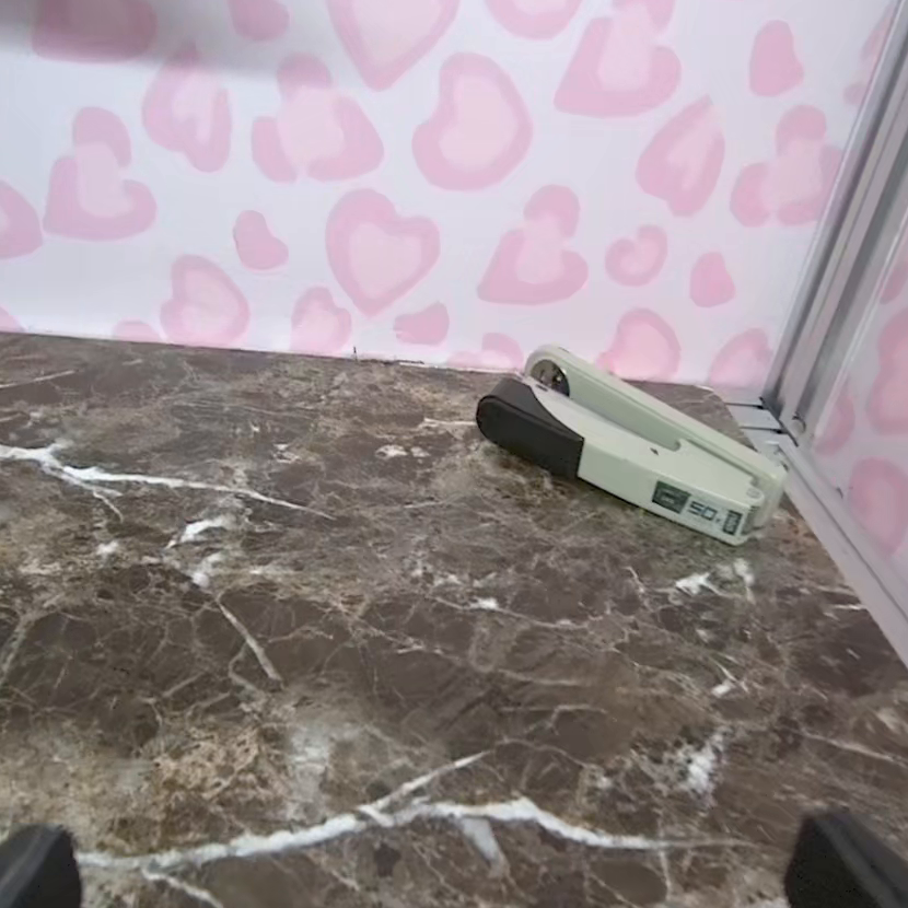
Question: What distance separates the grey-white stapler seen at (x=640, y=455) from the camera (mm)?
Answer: Approximately 359 millimeters.

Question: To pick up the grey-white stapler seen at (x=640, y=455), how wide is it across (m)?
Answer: About 0.054 meters across.

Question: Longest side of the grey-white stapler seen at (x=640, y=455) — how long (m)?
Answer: About 0.144 meters, I think.

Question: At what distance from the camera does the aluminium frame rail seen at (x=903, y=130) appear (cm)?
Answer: Somewhere near 42.2 centimeters.

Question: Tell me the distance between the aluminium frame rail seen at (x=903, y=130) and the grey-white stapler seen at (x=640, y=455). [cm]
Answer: Best guess: 25.0 centimeters.

